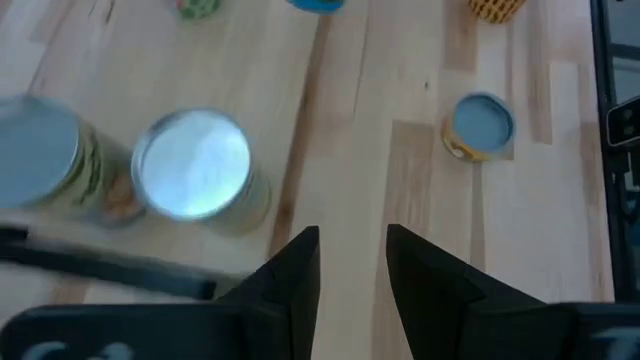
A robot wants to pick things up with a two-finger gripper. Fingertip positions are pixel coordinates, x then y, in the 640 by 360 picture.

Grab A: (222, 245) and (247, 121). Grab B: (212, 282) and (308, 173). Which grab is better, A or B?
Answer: A

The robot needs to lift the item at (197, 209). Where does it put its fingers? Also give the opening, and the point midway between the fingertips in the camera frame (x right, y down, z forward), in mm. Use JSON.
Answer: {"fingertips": [[157, 227], [257, 130]], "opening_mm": 90, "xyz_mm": [-75, -5, 214]}

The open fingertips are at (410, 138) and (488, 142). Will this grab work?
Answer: No

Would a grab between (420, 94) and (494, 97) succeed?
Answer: No

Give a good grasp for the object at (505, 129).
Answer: [[443, 104], [502, 162]]

